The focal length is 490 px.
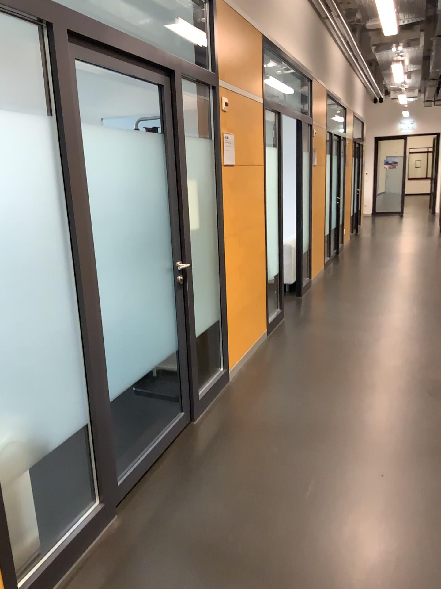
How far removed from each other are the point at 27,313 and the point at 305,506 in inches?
59.8

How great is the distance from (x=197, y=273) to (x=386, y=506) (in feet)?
5.60

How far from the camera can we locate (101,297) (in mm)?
2158

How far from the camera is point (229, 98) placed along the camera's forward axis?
3445mm

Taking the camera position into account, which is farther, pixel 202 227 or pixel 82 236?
pixel 202 227

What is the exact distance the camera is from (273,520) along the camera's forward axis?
7.18ft

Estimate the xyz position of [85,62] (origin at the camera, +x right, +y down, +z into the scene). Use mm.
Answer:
(-549, -920, 2000)

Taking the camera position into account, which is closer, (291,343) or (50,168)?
(50,168)

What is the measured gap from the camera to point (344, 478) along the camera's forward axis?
2465 mm

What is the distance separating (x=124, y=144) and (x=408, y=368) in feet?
8.95

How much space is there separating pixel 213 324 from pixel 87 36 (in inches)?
79.8

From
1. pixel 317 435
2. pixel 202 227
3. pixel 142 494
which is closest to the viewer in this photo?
pixel 142 494

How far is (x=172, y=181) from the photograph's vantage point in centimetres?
273

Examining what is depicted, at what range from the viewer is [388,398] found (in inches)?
130

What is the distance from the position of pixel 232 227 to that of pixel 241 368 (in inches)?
45.1

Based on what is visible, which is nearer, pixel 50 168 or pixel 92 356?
pixel 50 168

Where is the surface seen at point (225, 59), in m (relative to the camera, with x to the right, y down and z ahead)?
(0.04, -1.56, 3.36)

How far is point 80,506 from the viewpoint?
231 centimetres

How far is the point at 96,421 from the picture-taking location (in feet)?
6.81

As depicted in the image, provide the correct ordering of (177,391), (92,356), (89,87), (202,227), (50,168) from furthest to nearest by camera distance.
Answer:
1. (89,87)
2. (177,391)
3. (202,227)
4. (92,356)
5. (50,168)

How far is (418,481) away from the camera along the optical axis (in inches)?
95.4

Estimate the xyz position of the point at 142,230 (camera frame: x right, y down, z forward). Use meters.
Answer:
(-0.39, -0.29, 2.49)

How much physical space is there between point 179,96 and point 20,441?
6.61 feet
